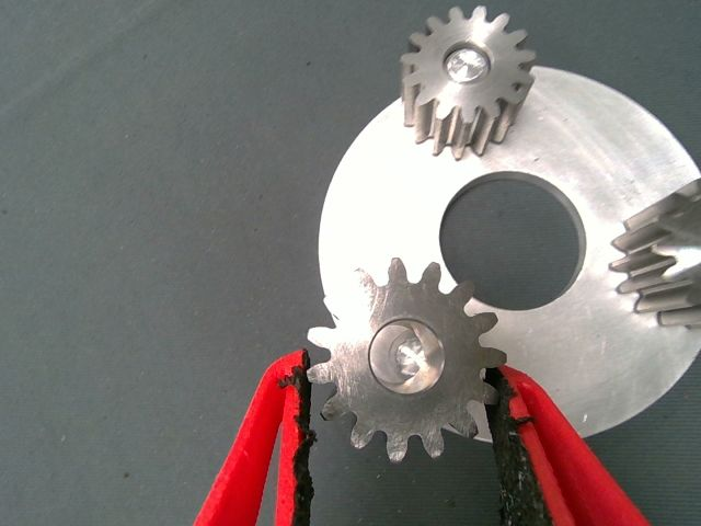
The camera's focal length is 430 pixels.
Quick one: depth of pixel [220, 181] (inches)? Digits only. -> 6.6
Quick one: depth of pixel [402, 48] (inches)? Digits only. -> 6.8
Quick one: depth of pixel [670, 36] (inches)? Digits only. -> 6.5
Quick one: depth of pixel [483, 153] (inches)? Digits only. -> 6.1
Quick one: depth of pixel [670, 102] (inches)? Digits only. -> 6.2
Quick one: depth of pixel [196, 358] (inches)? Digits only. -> 6.2
